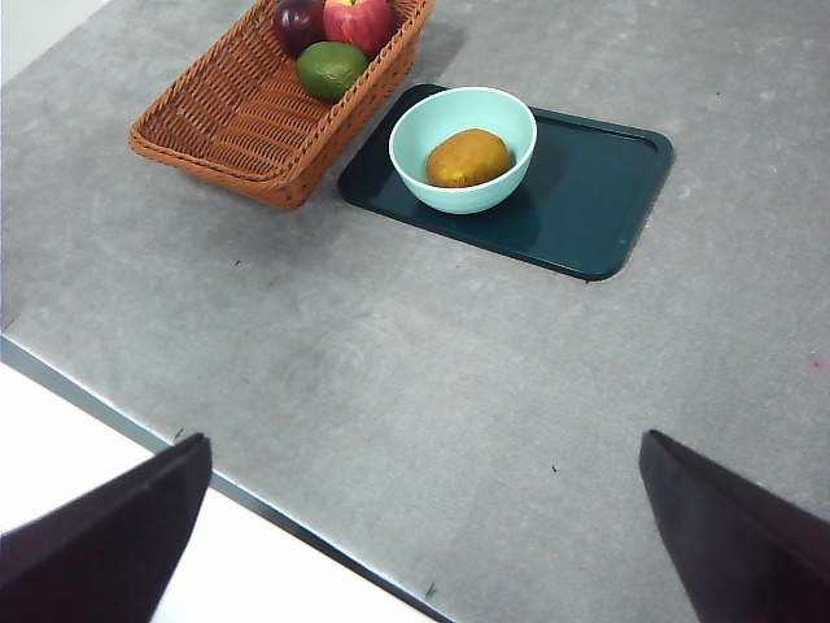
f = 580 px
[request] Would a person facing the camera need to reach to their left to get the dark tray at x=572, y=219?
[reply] yes
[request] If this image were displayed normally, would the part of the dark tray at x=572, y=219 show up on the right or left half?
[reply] right
